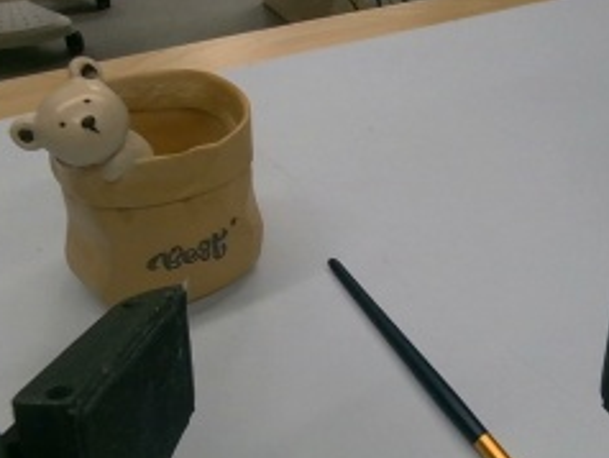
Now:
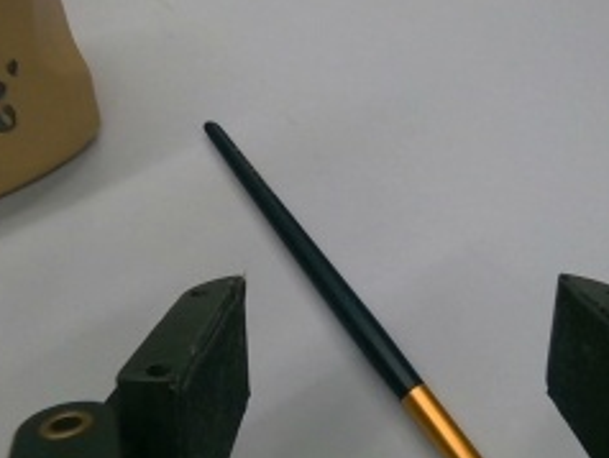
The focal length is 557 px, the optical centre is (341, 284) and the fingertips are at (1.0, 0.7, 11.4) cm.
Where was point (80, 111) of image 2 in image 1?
[254, 248]
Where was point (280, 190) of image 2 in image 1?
[379, 301]
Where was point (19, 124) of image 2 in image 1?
[225, 254]
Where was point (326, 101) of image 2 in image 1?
[408, 246]
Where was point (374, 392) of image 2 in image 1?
[454, 440]
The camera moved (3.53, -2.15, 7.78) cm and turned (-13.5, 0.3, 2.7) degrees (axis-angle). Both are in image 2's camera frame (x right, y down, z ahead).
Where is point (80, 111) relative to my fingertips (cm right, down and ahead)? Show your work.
In image 1: (254, 248)
Lens distortion: small
Corrected for the turn = (254, 248) rotated by (13.5, -0.3, -2.7) degrees = (242, 116)
Disparity in x = 242 − 80 = 162 px
Pixels from centre = 242 − 341 = -99 px
Depth = (focal length × move right − pixels from centre × move ahead) ÷ disparity = (557 × 3.53 − (-99) × 7.78) ÷ 162 = (1966.21 − (-770.22)) ÷ 162 = 2736.43 ÷ 162 = 16.9 cm
Right of the camera = (x − centre x) × depth ÷ focal length = (80 − 341) × 16.9 ÷ 557 = -7.9 cm
Down from the camera = (y − centre y) × depth ÷ focal length = (111 − 284) × 16.9 ÷ 557 = -5.2 cm
From the fingertips = (right, down, depth) − fingertips = (-7.9, -5.2, 16.9) − (1.0, 0.7, 11.4) = (-8.9, -5.9, 5.5) cm
Would closing now pinch that exact spot? no
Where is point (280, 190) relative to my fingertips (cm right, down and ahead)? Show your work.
In image 1: (379, 301)
Lens distortion: small
Corrected for the turn = (379, 301) rotated by (13.5, -0.3, -2.7) degrees = (374, 166)
Disparity in x = 374 − 280 = 94 px
Pixels from centre = 374 − 341 = 33 px
Depth = (focal length × move right − pixels from centre × move ahead) ÷ disparity = (557 × 3.53 − 33 × 7.78) ÷ 94 = (1966.21 − 256.74) ÷ 94 = 1709.47 ÷ 94 = 18.2 cm
Right of the camera = (x − centre x) × depth ÷ focal length = (280 − 341) × 18.2 ÷ 557 = -2.0 cm
Down from the camera = (y − centre y) × depth ÷ focal length = (190 − 284) × 18.2 ÷ 557 = -3.1 cm
From the fingertips = (right, down, depth) − fingertips = (-2.0, -3.1, 18.2) − (1.0, 0.7, 11.4) = (-3.0, -3.8, 6.8) cm
Would closing now pinch that exact spot? no
